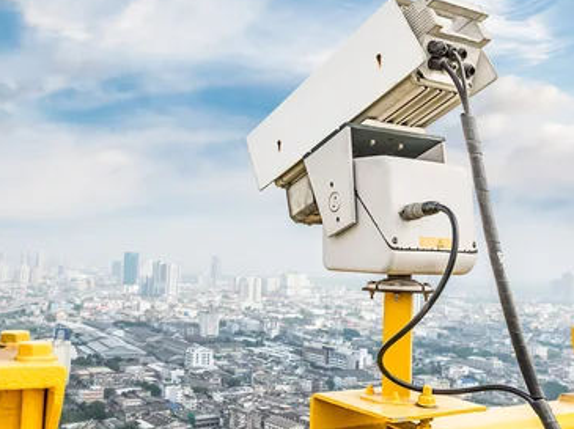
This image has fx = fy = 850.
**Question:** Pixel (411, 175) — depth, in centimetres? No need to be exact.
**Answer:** 133 centimetres

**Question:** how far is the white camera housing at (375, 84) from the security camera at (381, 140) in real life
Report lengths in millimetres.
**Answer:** 111 millimetres

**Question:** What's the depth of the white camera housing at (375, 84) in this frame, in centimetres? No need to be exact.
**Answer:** 132 centimetres

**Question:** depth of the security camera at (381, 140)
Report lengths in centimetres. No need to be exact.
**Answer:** 140 centimetres

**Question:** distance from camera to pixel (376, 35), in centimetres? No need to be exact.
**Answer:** 132 centimetres

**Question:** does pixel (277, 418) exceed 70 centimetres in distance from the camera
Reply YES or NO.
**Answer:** YES

